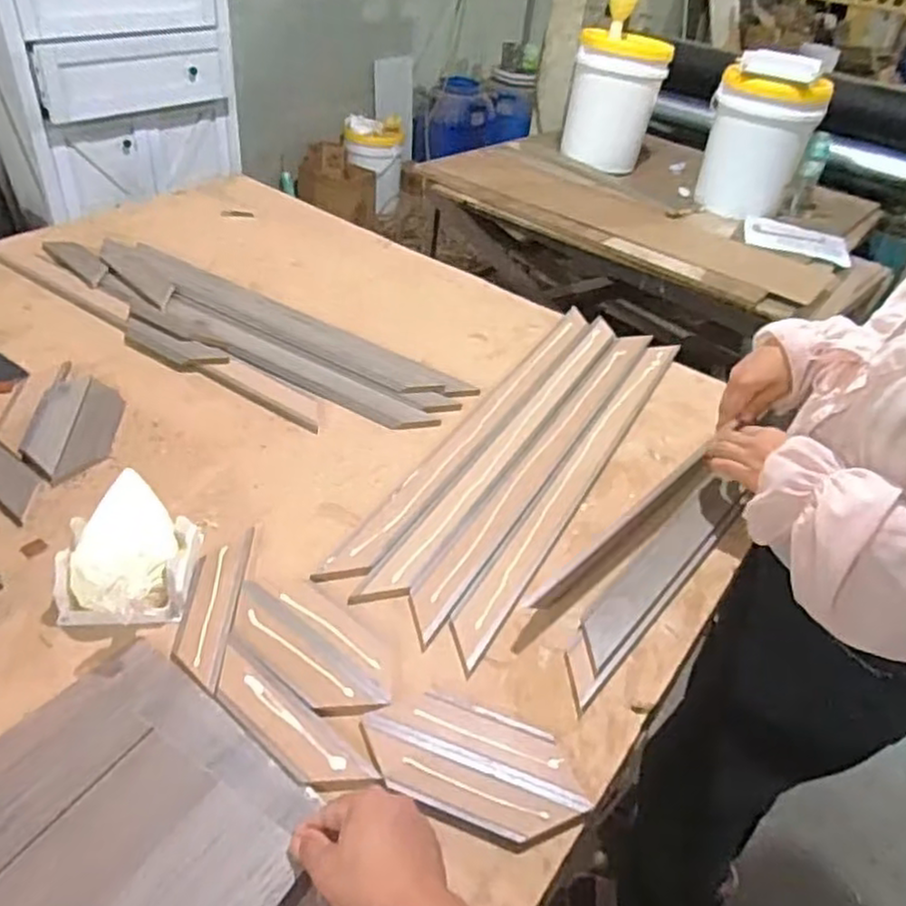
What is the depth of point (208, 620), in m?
0.654
